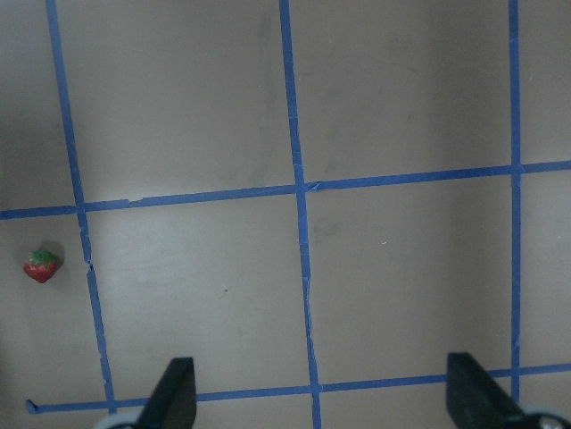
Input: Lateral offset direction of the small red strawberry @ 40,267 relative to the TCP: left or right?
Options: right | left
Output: left
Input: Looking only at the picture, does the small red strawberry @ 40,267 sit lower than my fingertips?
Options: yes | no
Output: no
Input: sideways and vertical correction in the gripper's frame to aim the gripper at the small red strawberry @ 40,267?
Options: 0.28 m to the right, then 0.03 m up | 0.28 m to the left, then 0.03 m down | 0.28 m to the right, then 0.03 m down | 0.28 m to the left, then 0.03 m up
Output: 0.28 m to the left, then 0.03 m down
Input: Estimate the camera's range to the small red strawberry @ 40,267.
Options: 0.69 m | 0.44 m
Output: 0.44 m
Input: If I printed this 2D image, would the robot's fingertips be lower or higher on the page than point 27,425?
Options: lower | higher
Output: higher
